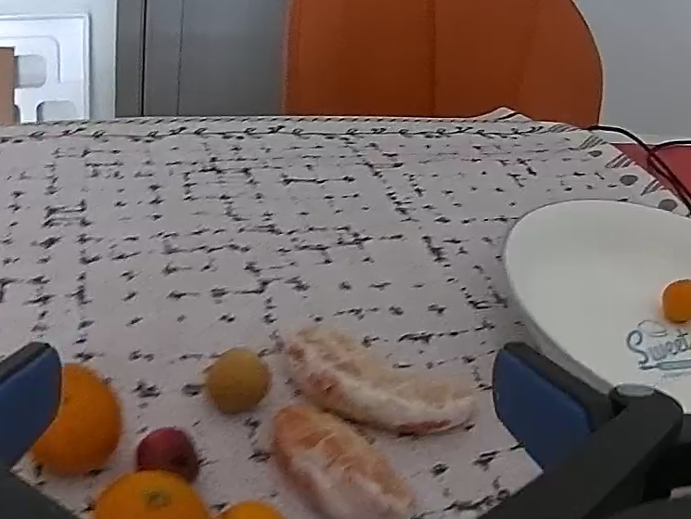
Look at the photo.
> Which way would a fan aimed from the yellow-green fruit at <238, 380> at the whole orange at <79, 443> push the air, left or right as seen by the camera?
Left
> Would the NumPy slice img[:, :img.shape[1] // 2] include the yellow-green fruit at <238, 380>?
Yes
